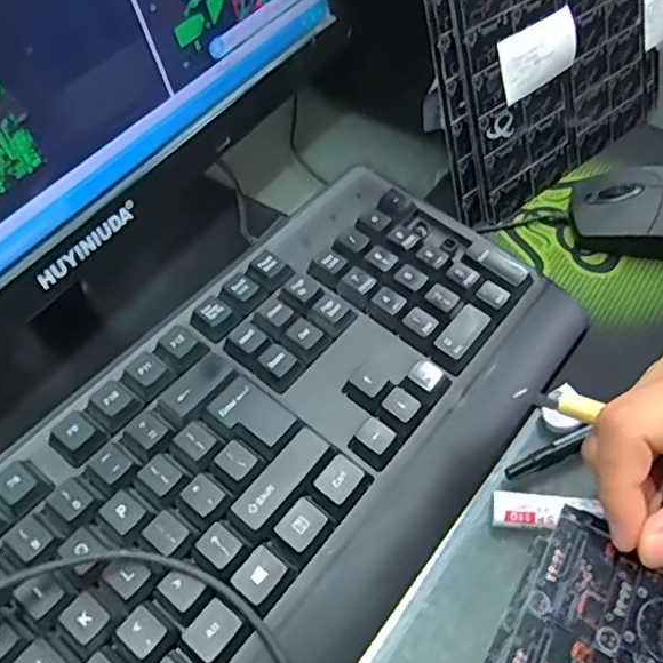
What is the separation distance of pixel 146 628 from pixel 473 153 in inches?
11.22

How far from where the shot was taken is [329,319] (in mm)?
329

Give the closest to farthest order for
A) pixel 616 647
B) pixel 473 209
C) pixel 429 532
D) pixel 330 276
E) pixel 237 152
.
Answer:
pixel 616 647
pixel 429 532
pixel 330 276
pixel 473 209
pixel 237 152

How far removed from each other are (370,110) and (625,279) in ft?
0.716

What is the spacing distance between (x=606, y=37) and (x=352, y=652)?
380mm

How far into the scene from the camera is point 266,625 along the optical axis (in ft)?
0.858

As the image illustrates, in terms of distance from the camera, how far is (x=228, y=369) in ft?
1.018

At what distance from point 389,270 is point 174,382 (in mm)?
119

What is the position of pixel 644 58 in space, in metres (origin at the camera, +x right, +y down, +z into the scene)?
(0.216, -0.188, 0.439)

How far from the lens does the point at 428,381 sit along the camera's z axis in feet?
1.031

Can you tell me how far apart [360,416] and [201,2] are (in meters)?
0.211

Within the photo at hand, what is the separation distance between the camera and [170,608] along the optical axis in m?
0.259

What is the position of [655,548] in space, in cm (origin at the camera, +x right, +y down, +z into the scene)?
(11.0, 7.3, 22.4)

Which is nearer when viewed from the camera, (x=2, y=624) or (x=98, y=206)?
(x=2, y=624)

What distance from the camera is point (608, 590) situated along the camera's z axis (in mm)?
232

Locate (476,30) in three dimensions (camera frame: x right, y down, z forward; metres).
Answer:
(0.076, -0.159, 0.340)

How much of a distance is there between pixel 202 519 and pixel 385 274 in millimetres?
146

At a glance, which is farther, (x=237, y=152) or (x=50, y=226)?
(x=237, y=152)

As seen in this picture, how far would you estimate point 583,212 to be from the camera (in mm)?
393

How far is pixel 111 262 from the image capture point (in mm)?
432

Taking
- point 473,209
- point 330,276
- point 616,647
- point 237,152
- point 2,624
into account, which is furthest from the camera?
point 237,152

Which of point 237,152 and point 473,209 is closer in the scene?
point 473,209

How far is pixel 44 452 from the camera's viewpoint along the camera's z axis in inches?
11.44
